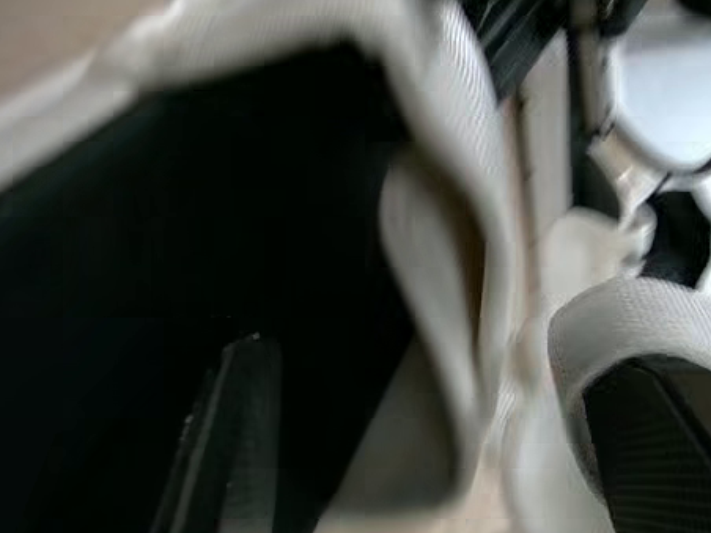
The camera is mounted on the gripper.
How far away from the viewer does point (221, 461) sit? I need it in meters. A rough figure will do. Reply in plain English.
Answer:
It's 0.06 meters away.
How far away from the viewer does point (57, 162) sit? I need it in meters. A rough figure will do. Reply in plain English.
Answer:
It's 0.09 meters away.
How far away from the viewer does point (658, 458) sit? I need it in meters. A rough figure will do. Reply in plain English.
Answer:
It's 0.07 meters away.
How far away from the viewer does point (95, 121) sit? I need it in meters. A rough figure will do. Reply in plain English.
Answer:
It's 0.09 meters away.
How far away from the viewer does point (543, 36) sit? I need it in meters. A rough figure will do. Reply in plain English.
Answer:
It's 0.20 meters away.
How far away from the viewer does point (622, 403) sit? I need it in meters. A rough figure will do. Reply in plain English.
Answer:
It's 0.08 meters away.
